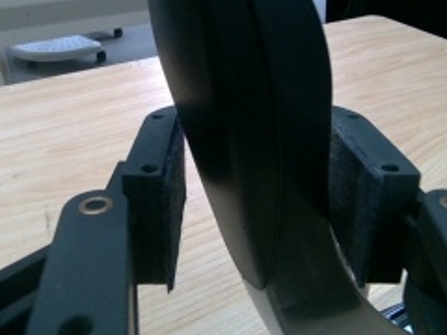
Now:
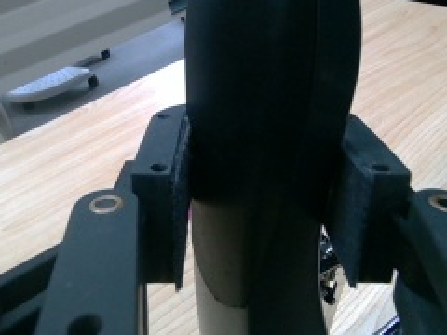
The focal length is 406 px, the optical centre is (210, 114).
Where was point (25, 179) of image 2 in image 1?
[69, 113]
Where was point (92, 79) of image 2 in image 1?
[101, 53]
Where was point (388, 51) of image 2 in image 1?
[426, 76]
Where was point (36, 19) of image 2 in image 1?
out of view
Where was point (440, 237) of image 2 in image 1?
on the gripper
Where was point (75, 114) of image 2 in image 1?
[119, 67]
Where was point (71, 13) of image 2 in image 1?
out of view
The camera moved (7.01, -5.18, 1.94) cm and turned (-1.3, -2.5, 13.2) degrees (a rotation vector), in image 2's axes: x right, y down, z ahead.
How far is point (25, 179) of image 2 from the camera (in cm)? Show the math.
Match in image 1: (69, 113)
Lens distortion: small
With the camera's turn undone = (69, 113) rotated by (1.3, 2.5, -13.2) degrees = (91, 134)
Shift in x = 91 - 25 = 66 px
Pixels from centre = 91 - 210 = -119 px
Depth = (focal length · move right - pixels from centre · move ahead) / shift = (406 · 7.01 - (-119) · 1.94) / 66 = (2846.06 - (-230.86)) / 66 = 3076.92 / 66 = 46.6 cm
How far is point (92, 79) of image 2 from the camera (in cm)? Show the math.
Match in image 1: (101, 53)
Lens distortion: small
With the camera's turn undone = (101, 53) rotated by (1.3, 2.5, -13.2) degrees = (107, 69)
Shift in x = 107 - 92 = 15 px
Pixels from centre = 107 - 210 = -103 px
Depth = (focal length · move right - pixels from centre · move ahead) / shift = (406 · 7.01 - (-103) · 1.94) / 15 = (2846.06 - (-199.82)) / 15 = 3045.88 / 15 = 203.1 cm
